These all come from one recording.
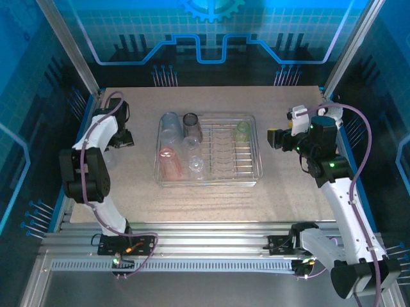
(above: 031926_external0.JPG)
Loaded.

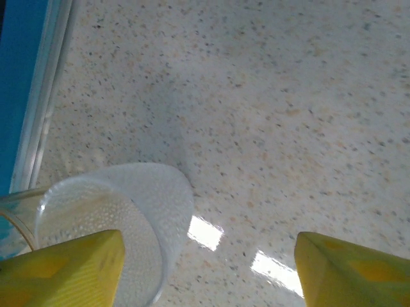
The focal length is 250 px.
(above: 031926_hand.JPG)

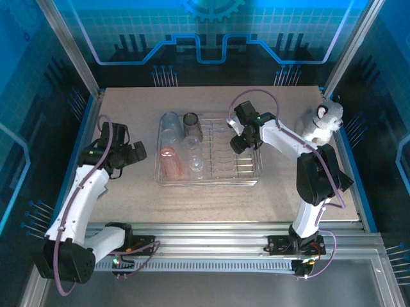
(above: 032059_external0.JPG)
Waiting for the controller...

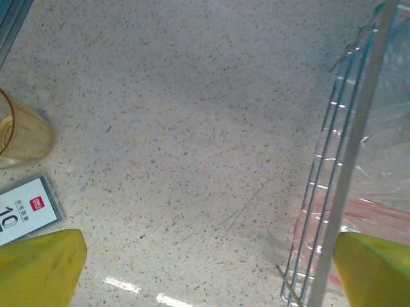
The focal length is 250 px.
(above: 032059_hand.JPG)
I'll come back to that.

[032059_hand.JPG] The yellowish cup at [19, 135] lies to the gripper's left.
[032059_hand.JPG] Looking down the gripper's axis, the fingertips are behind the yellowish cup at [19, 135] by 10.7 centimeters.
